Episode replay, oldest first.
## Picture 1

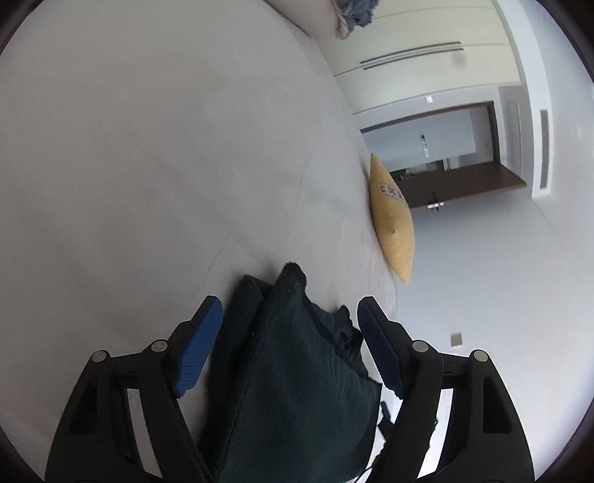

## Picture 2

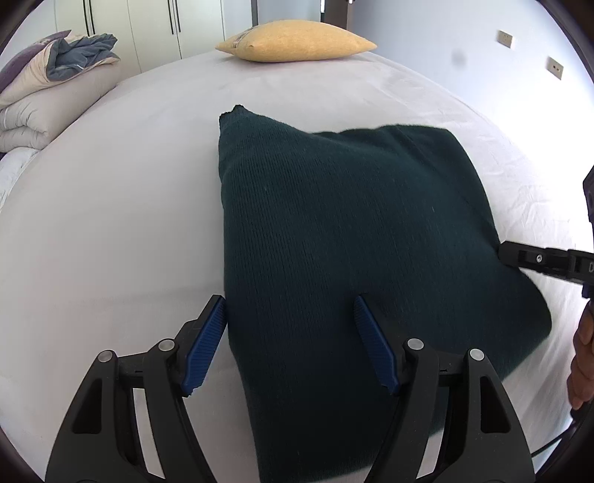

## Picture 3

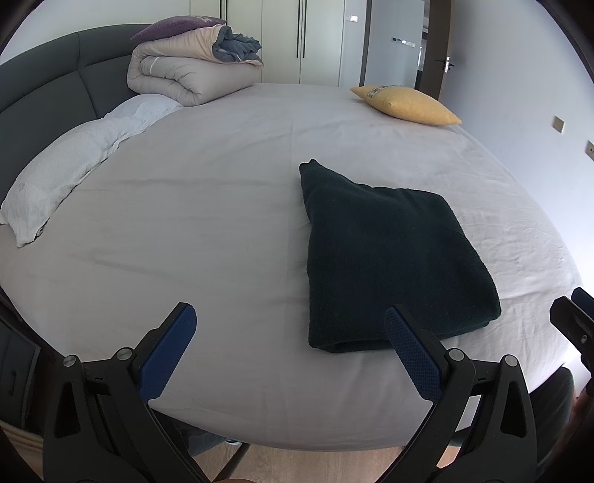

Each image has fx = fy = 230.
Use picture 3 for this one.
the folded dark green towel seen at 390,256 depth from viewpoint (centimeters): 23
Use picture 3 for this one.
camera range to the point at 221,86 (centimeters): 97
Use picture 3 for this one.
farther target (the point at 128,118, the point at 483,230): point at 128,118
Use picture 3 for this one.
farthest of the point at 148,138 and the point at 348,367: point at 148,138
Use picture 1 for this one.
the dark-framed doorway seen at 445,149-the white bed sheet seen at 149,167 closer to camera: white bed sheet
